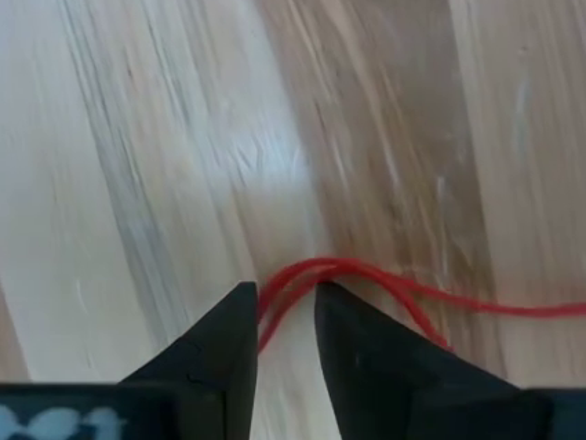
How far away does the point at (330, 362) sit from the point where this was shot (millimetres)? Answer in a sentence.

The distance between the lens and the point at (330, 362) is 94 millimetres.

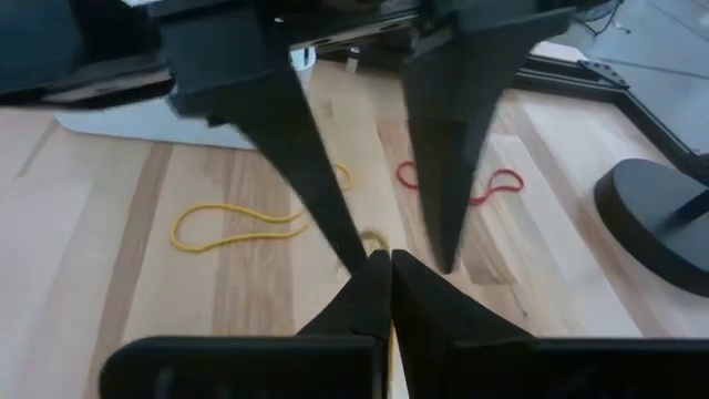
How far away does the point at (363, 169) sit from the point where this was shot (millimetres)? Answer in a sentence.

The distance between the lens and the point at (363, 169) is 317 millimetres.

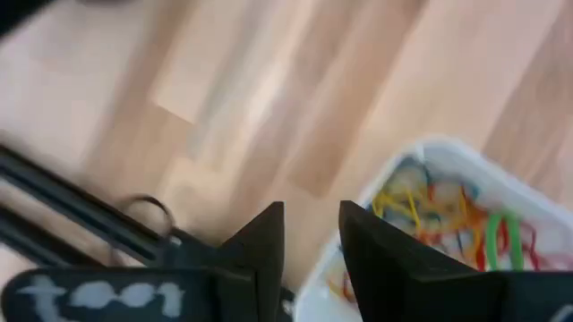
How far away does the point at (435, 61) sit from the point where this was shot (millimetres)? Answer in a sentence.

The distance between the lens and the point at (435, 61) is 222 millimetres.

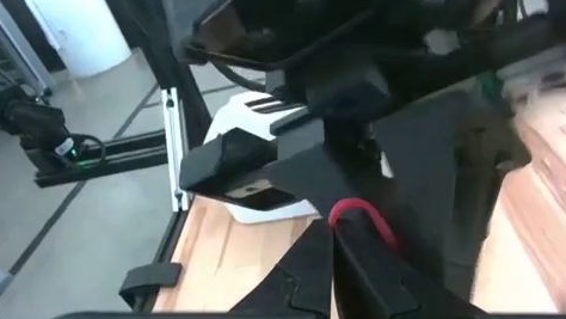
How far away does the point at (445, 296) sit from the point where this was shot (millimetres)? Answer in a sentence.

The distance between the lens and the point at (445, 296) is 62 millimetres.

